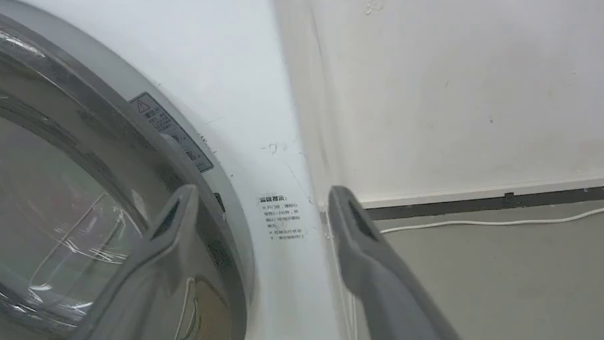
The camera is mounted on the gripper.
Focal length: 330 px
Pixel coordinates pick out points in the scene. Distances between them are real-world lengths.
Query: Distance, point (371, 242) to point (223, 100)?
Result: The estimated distance from point (223, 100) to point (371, 242) is 162 mm.
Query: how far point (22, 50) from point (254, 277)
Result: Going straight from point (22, 50) to point (254, 277) covers 249 mm.
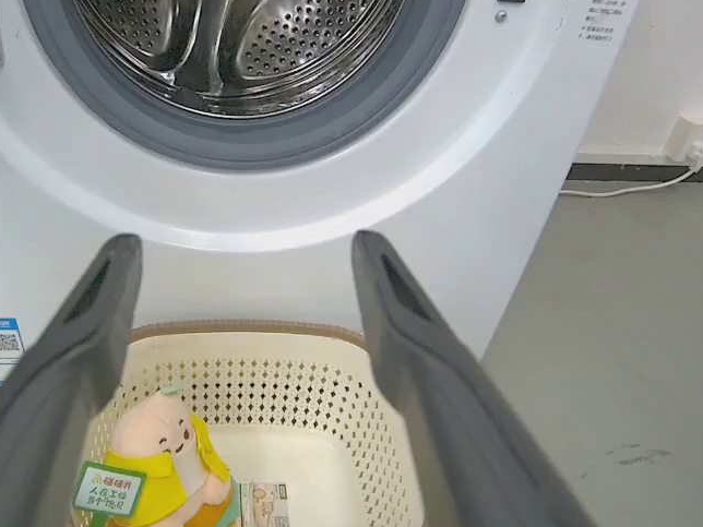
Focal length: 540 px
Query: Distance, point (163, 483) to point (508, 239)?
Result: The estimated distance from point (508, 239) to point (163, 483) is 387 mm.
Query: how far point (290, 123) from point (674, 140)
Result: Going straight from point (290, 123) to point (674, 140) covers 1041 mm.
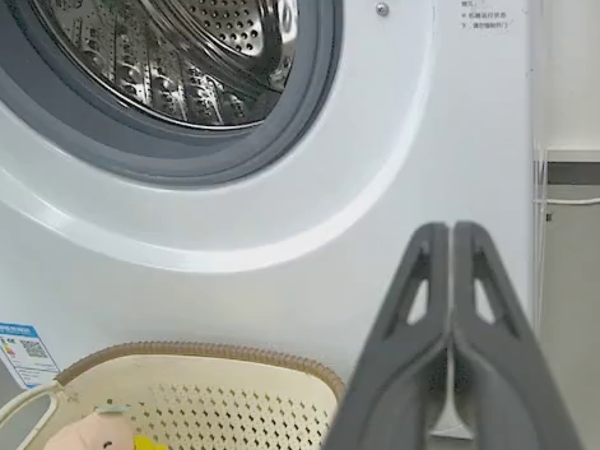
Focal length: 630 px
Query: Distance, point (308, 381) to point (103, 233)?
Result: The estimated distance from point (103, 233) to point (308, 381) is 235 mm.
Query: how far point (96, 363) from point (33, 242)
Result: Going straight from point (96, 363) to point (33, 242) covers 129 mm.
